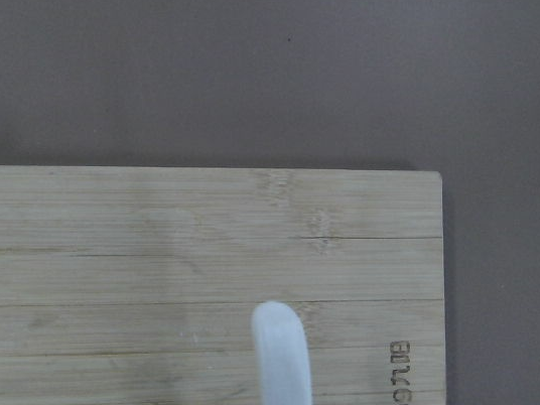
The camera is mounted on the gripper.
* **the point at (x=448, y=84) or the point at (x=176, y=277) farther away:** the point at (x=448, y=84)
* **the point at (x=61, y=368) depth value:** 21 centimetres
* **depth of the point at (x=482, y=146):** 26 centimetres
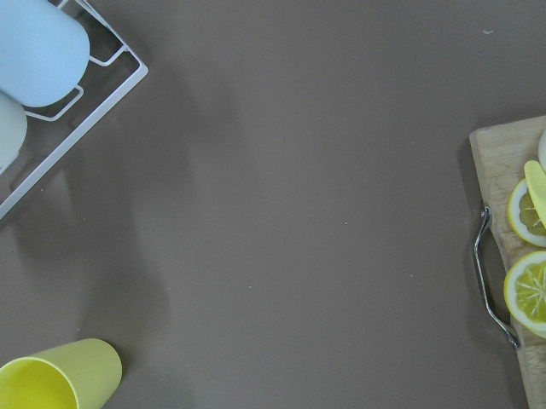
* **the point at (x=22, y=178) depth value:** 38 centimetres
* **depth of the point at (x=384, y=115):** 34 centimetres
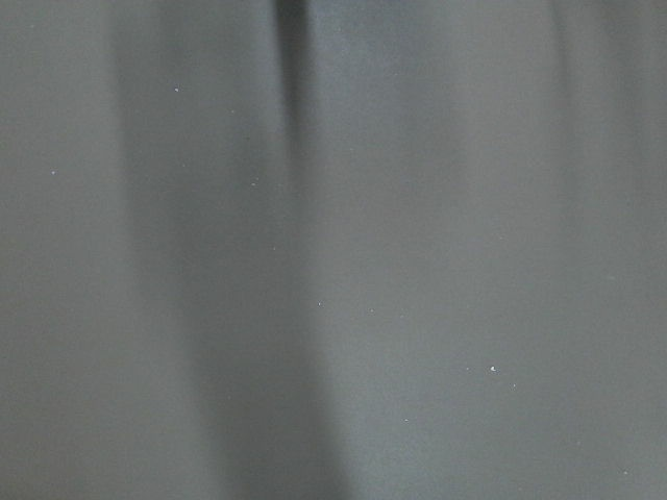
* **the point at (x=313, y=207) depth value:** 36 centimetres
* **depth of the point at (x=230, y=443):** 37 centimetres
